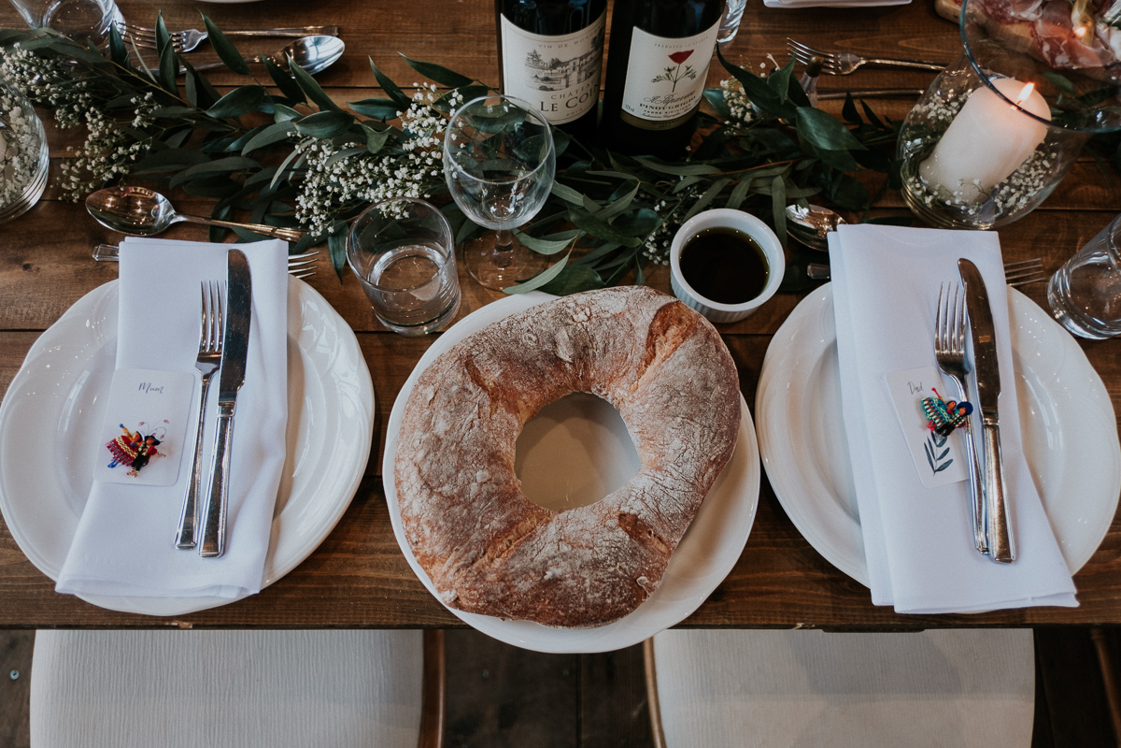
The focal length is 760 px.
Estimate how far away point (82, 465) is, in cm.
54.3
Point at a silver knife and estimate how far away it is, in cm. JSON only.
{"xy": [228, 397], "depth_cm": 55.2}
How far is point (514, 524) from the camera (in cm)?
48.4
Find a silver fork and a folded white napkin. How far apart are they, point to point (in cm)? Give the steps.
Silver fork: pixel (957, 371), depth ≈ 56.5 cm
Folded white napkin: pixel (880, 450), depth ≈ 54.0 cm
Gap across the image ≈ 8.8 cm
Depth gap = 56.5 − 54.0 = 2.5 cm
Distance = √(gap across the image² + depth gap²) = √(8.8² + 2.5²) = 9.1 cm
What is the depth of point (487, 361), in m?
0.522
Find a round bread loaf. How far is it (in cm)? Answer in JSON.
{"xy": [488, 427], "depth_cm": 50.5}
